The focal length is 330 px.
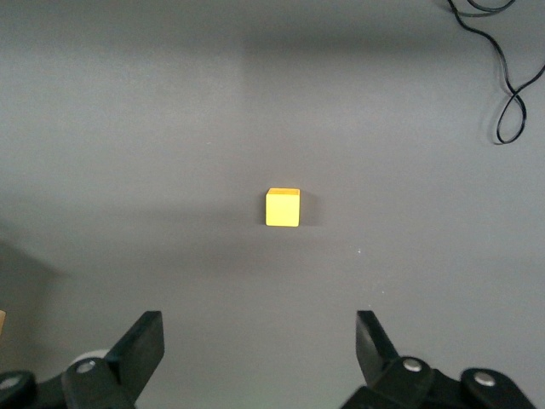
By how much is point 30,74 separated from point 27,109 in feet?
0.189

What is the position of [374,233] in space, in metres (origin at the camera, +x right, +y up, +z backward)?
(0.168, -0.047, -0.557)

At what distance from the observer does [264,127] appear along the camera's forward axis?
531 mm

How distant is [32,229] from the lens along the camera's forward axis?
23.92 inches

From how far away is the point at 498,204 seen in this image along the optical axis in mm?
529

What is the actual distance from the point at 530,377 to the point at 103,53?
93.0 centimetres

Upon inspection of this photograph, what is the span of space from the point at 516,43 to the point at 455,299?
1.358 feet

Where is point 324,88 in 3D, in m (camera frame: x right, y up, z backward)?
(0.076, 0.182, -0.510)

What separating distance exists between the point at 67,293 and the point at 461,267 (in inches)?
28.60

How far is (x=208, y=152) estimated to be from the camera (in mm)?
547

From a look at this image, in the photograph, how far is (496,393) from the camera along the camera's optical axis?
0.090m

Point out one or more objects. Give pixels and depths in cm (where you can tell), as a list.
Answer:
- block (283, 208): 50.4 cm
- cable (506, 66)

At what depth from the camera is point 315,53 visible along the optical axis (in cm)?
49.9

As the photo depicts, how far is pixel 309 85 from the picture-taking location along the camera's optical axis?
0.511 meters

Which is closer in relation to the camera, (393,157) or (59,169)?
(393,157)

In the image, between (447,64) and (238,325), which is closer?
(447,64)

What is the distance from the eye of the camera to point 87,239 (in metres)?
0.603

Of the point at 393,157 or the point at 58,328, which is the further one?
the point at 58,328
